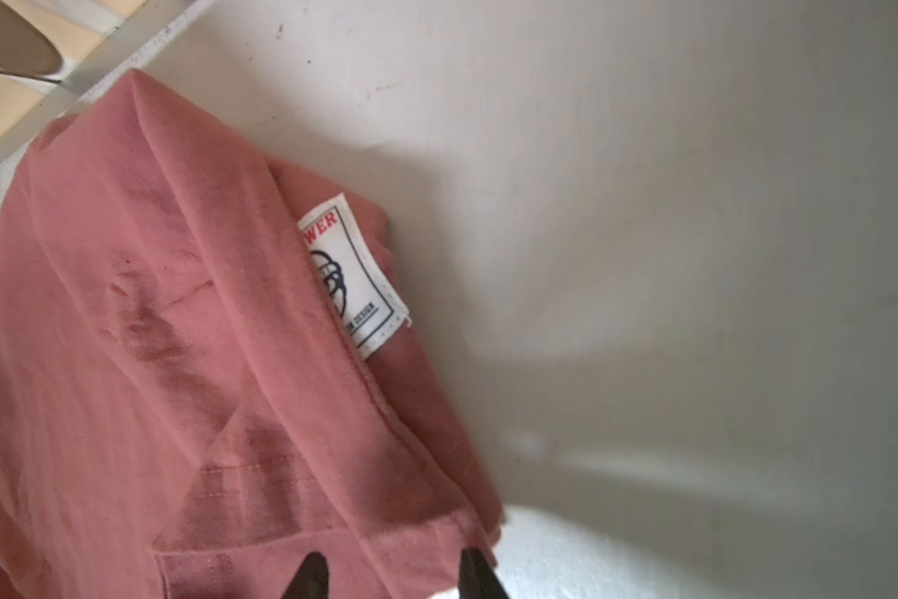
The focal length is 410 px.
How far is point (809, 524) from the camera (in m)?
0.08
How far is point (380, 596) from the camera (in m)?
0.12
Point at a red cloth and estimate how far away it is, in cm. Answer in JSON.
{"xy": [179, 437], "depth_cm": 15.7}
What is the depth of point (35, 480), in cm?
28.3
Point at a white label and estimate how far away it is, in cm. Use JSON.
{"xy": [372, 309], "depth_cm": 10.4}
